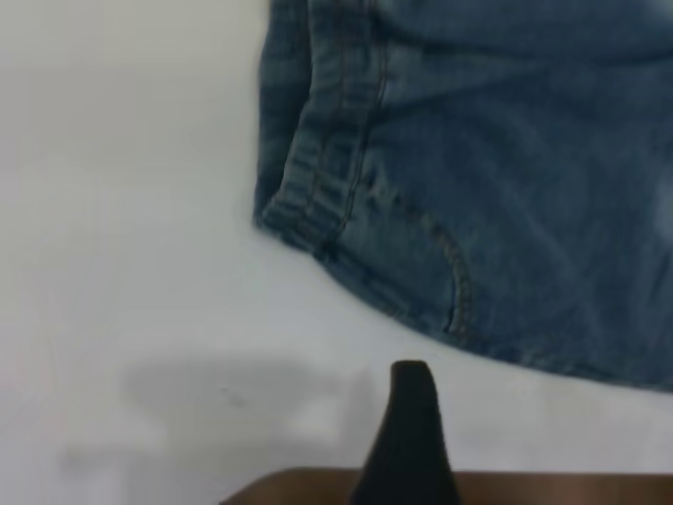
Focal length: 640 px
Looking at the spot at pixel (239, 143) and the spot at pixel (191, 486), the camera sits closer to the spot at pixel (191, 486).
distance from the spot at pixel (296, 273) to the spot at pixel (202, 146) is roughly nine centimetres
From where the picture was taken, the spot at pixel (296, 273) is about thirty-eight centimetres away.
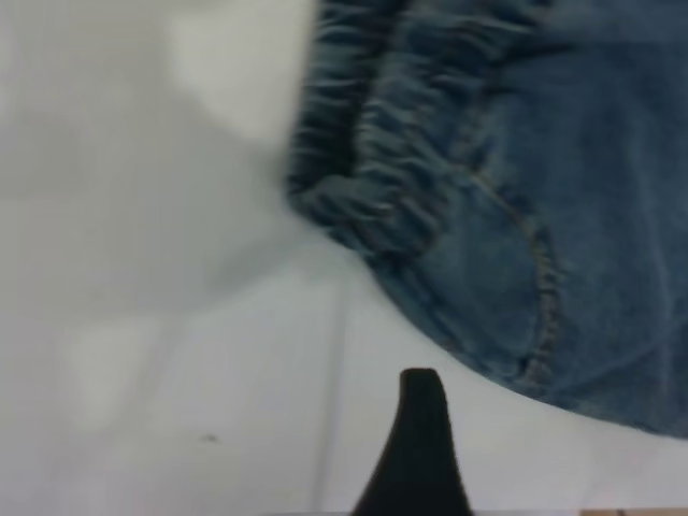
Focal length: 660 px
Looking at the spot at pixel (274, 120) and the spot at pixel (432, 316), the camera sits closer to the spot at pixel (274, 120).
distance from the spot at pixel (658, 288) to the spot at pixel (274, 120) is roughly eighteen centimetres
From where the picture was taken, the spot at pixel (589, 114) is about twenty-five centimetres away.
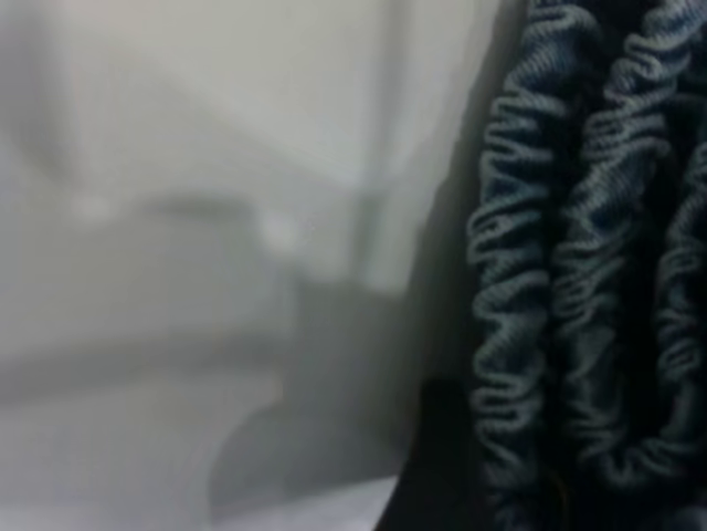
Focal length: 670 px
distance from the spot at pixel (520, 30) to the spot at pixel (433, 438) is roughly eight centimetres
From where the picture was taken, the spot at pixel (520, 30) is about thirteen centimetres away.
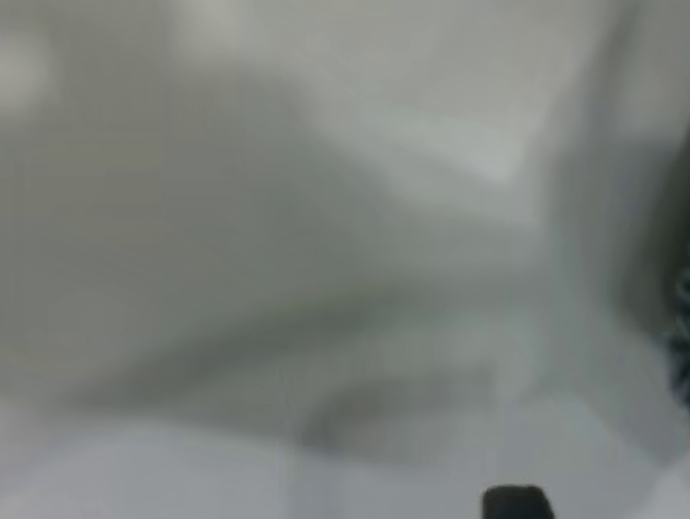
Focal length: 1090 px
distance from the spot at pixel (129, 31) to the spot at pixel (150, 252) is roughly two centimetres
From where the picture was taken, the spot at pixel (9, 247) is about eleven centimetres away.
